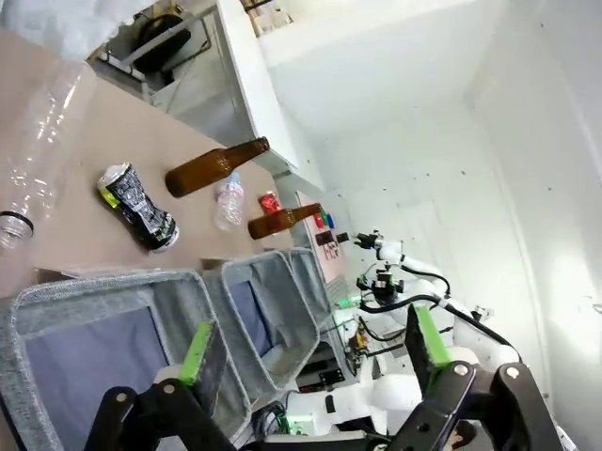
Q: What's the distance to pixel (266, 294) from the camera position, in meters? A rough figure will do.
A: 0.8 m
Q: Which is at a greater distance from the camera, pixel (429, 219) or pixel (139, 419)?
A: pixel (429, 219)
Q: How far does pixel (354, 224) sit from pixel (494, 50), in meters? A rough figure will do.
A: 2.4 m
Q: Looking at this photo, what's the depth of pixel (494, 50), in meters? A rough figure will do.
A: 2.5 m
